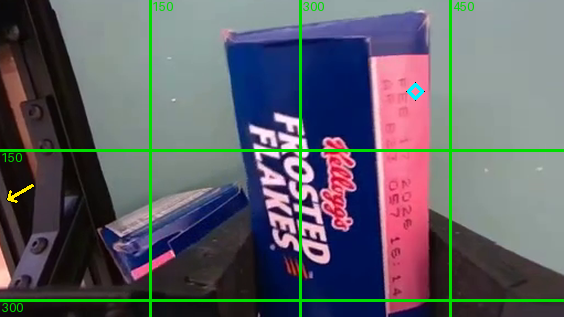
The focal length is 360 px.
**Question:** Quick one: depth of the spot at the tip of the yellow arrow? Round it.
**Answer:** Roughly 23 cm.

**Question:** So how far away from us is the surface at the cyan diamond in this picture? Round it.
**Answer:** Roughly 7 cm.

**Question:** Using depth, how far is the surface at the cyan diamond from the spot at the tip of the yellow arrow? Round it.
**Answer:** Roughly 26 cm.

